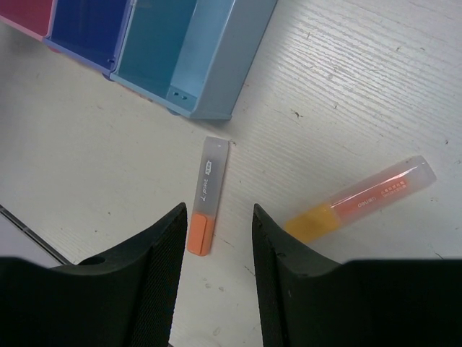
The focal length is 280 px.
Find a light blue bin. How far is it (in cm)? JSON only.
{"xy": [188, 50], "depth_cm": 25.8}
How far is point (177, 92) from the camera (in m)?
0.24
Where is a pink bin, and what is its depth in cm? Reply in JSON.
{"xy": [29, 16], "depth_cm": 26.8}
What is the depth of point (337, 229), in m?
0.24
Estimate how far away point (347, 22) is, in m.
0.21
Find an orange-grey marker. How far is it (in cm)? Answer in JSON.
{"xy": [214, 155], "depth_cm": 25.8}
